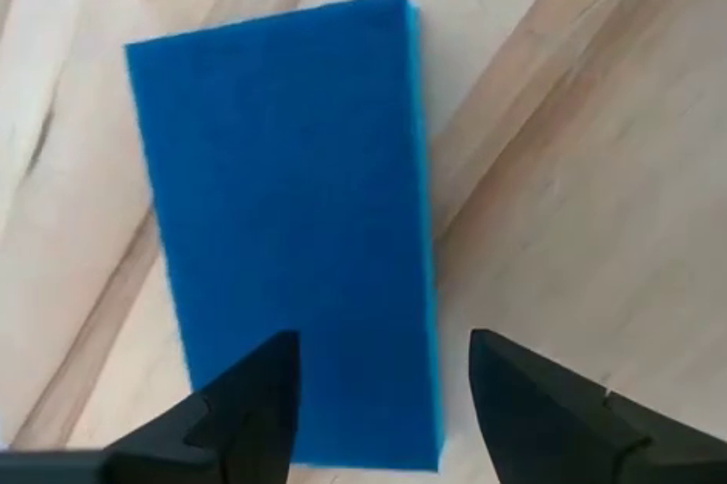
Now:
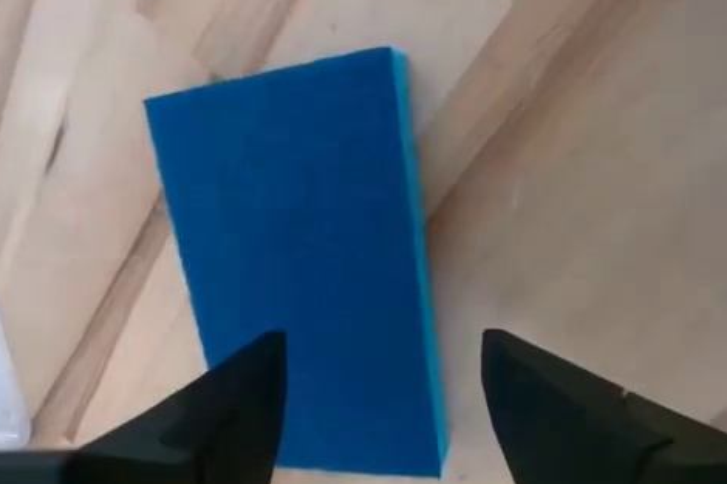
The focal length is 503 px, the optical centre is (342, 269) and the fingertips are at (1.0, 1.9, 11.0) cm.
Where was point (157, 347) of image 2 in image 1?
[147, 370]
